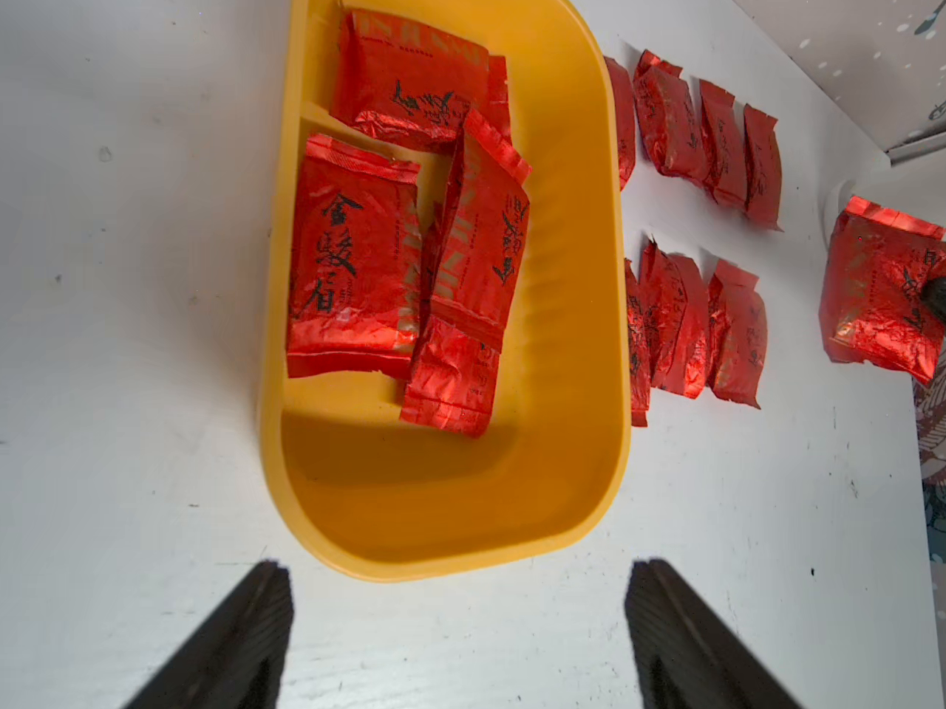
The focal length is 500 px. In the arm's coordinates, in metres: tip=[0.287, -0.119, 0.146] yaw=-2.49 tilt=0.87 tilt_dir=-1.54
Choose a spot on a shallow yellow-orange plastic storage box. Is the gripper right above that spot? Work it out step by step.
Shallow yellow-orange plastic storage box: pixel (464, 503)
Going straight down, the gripper lands at: (329, 513)
Offset right in the picture ≈ 0.077 m
Offset up in the picture ≈ -0.010 m (measured parallel to the ground, though from here the point appears above the landing spot)
Picture right, in the arm's axes = (cos(yaw), sin(yaw)) = (cos(-2.49), sin(-2.49)) = (-0.795, -0.606)
Picture up, in the arm's axes = (-sin(yaw), cos(yaw)) = (0.606, -0.795)
Move = offset right × picture right + offset up × picture up = 0.077 × (-0.795, -0.606) + (-0.010) × (0.606, -0.795) = (-0.067, -0.039) m
Goal = tip + move = (0.287, -0.119) + (-0.067, -0.039) = (0.220, -0.158) m
Length of the move = √((-0.067)² + (-0.039)²) = 0.078 m
Lined up (within 0.02 m)? 0.078 ≥ 0.02, so no
